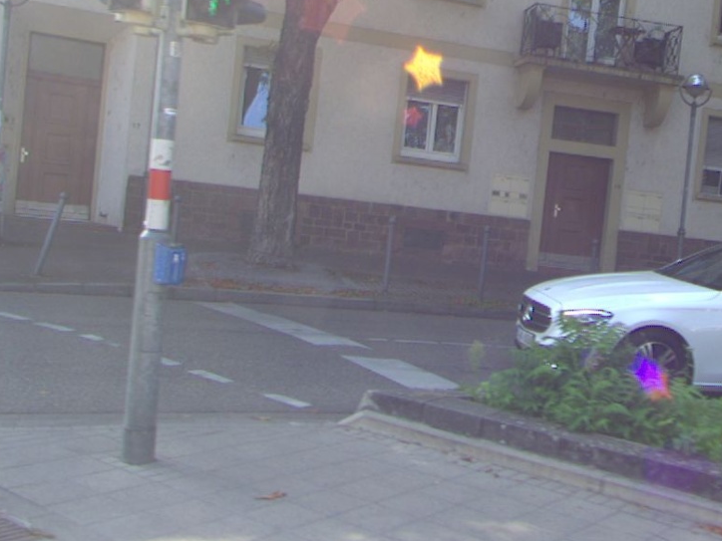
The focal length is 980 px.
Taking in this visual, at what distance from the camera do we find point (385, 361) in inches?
344

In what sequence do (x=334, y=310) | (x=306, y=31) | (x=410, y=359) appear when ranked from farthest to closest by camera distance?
(x=306, y=31), (x=334, y=310), (x=410, y=359)

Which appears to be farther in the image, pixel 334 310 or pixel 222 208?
pixel 222 208

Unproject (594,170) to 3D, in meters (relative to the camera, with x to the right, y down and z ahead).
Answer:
(4.69, -1.92, 19.30)

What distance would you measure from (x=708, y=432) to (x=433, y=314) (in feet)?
25.8

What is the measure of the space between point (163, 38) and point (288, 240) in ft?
31.3

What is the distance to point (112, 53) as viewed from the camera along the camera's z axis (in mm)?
17566

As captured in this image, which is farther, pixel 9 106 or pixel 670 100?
pixel 670 100

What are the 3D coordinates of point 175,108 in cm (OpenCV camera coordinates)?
(-314, -270, 1750)

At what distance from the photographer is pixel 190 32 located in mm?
5179

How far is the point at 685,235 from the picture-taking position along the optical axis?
16565 mm

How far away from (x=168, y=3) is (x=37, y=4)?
12587 millimetres

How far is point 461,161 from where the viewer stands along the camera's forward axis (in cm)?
1879

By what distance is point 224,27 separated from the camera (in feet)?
16.7

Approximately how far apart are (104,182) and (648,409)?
44.6ft

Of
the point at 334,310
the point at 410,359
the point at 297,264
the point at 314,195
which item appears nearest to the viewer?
the point at 410,359

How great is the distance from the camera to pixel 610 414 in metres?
5.75

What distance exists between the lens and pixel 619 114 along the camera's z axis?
18979 millimetres

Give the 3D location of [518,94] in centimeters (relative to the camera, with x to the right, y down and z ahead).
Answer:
(304, -328, 1874)

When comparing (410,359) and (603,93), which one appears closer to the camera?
(410,359)

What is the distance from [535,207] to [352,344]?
33.4 ft

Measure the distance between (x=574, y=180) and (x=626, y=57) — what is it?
256 centimetres

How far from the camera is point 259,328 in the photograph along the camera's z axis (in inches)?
397
